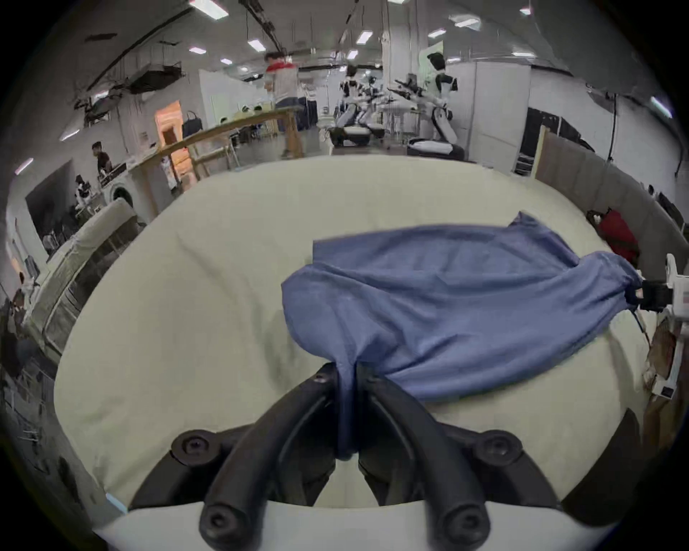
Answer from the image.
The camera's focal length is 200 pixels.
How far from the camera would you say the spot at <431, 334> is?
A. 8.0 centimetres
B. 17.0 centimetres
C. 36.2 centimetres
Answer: B. 17.0 centimetres
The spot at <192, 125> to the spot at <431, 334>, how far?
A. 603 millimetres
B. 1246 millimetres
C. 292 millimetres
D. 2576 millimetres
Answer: D. 2576 millimetres
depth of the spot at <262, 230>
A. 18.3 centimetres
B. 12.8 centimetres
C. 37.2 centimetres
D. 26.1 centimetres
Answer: C. 37.2 centimetres
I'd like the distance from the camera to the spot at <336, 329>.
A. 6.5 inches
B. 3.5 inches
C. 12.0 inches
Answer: A. 6.5 inches
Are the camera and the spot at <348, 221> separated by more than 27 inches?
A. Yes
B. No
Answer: B. No
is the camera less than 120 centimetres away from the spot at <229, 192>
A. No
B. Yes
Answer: B. Yes
